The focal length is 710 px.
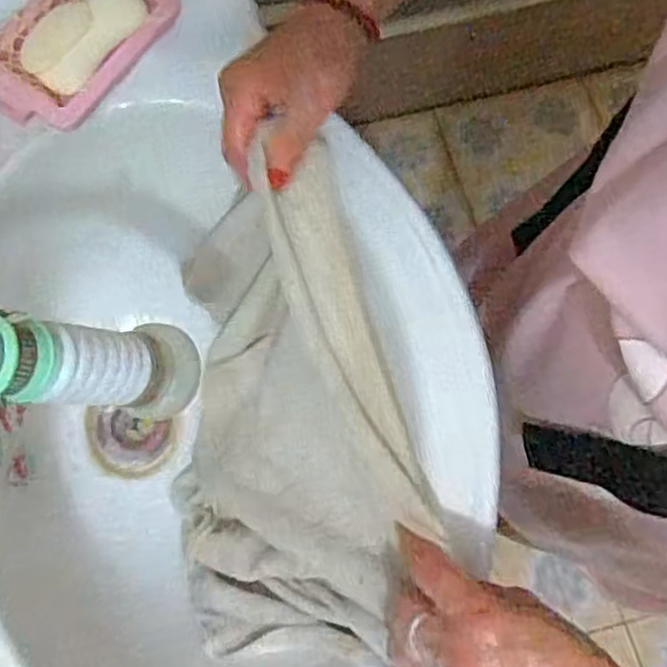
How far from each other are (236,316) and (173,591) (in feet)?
0.626

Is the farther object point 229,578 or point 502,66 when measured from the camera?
point 502,66

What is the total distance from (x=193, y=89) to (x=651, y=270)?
322 mm

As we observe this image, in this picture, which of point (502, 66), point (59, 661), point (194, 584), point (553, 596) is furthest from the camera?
point (553, 596)

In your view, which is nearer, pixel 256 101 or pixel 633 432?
pixel 256 101

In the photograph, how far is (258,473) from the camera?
1.644ft

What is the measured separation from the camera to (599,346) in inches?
15.88

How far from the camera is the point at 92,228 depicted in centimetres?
52.1

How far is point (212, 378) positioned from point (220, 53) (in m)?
0.241

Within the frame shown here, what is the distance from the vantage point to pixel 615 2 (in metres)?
0.578

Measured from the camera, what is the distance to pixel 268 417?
1.668 feet

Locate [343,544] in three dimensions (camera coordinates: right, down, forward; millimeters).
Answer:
(3, 123, 453)

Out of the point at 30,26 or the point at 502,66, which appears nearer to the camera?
the point at 30,26

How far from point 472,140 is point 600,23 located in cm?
14.1

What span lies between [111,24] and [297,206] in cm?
20.8

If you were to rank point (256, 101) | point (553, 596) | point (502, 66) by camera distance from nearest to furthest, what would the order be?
point (256, 101) < point (502, 66) < point (553, 596)

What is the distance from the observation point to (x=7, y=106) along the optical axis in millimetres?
435

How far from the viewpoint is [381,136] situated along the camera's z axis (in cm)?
65.3

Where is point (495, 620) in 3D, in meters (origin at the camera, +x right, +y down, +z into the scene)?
(0.070, 0.125, 0.351)

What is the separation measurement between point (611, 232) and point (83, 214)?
367 millimetres

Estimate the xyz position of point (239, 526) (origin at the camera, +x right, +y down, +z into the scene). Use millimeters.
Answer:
(-64, 126, 493)

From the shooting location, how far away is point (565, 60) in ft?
2.028

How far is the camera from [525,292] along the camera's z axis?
0.518 metres
